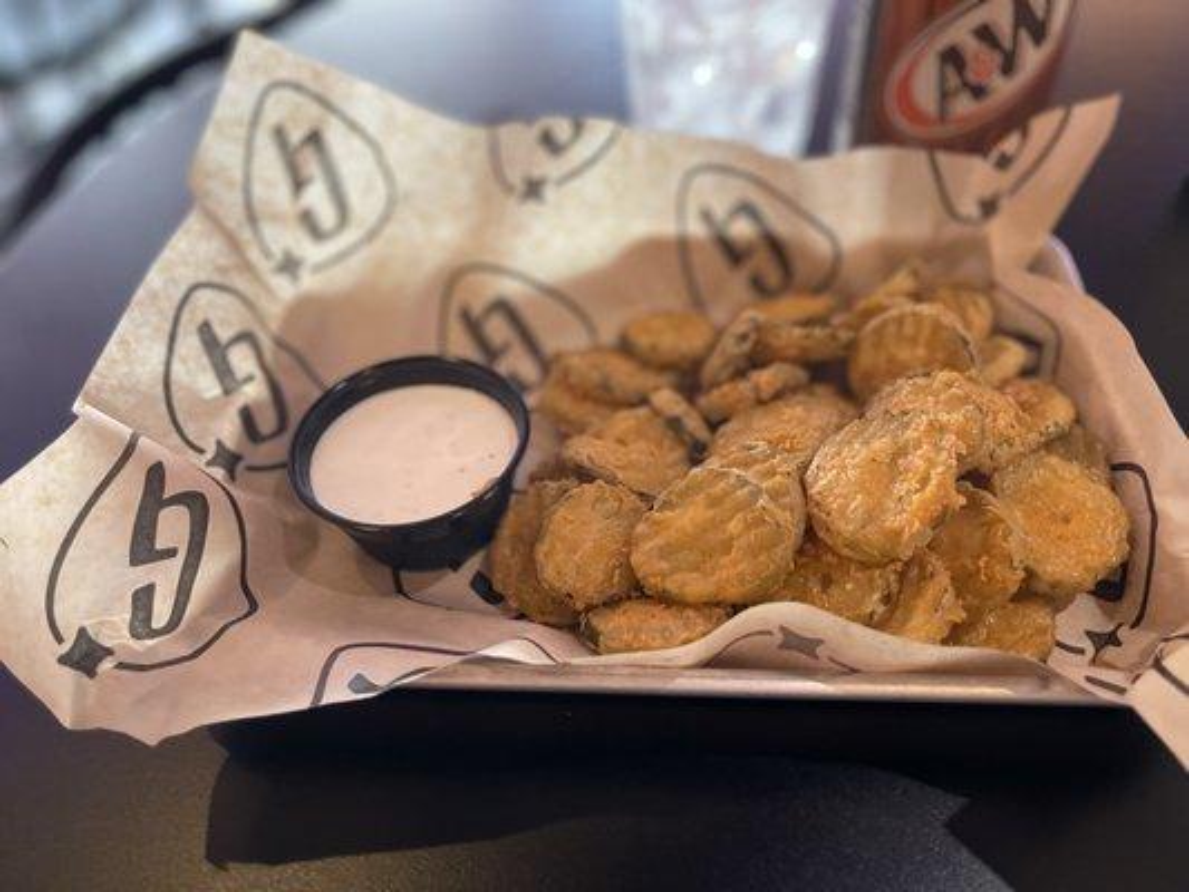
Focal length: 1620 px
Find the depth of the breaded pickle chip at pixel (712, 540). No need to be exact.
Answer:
about 39 centimeters
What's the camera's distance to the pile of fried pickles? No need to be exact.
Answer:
about 40 centimeters
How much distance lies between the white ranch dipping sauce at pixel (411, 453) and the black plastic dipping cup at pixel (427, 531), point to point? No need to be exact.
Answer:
about 3 centimeters
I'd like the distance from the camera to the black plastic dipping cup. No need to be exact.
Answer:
about 42 centimeters
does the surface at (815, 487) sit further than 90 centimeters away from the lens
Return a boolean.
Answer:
false
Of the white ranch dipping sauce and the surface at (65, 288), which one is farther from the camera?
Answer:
the surface at (65, 288)
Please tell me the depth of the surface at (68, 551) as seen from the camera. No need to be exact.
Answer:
about 39 centimeters
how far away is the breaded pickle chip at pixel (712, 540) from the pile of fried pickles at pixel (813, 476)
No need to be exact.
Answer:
about 3 centimeters
